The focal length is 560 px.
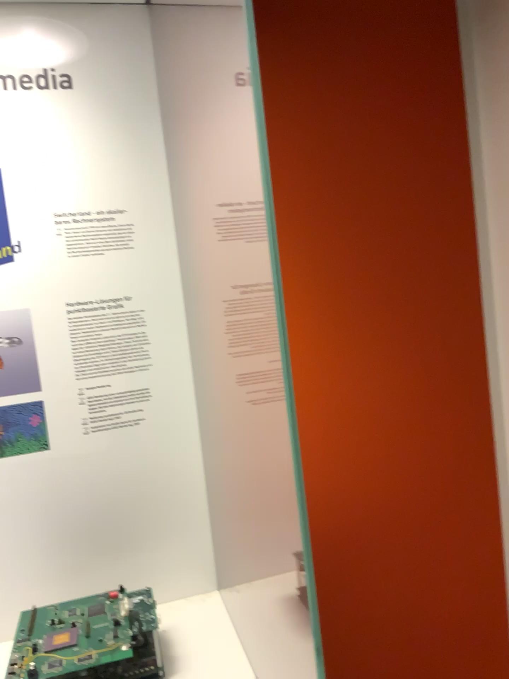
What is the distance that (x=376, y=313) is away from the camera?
3.87ft

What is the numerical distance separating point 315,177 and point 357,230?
0.14 meters

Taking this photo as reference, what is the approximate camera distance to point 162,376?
0.74 m

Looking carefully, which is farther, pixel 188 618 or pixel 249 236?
pixel 188 618

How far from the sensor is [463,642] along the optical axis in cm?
127

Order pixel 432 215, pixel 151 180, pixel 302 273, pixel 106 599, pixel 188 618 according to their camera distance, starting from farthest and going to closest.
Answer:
1. pixel 432 215
2. pixel 302 273
3. pixel 188 618
4. pixel 106 599
5. pixel 151 180

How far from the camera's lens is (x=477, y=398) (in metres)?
1.27

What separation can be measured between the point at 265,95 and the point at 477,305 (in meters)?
0.65

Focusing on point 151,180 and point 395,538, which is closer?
point 151,180

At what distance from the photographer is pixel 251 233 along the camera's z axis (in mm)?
694

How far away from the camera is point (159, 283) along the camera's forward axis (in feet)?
2.39

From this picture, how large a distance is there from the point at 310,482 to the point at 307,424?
0.12 meters

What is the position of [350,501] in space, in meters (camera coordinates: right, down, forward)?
(0.20, 0.36, 1.18)

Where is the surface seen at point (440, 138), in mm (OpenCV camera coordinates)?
(404, -420, 1216)

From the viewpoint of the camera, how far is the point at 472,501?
127 centimetres

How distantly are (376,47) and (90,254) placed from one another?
850mm

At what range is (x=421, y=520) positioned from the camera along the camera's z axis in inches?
48.6

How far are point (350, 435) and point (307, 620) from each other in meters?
0.37

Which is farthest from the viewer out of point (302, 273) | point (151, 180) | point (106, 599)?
point (302, 273)

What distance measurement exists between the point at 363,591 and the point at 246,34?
3.54ft

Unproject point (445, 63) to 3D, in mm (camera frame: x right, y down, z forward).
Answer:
(415, -580, 1214)

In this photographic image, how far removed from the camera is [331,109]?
3.70 feet

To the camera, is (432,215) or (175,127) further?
(432,215)
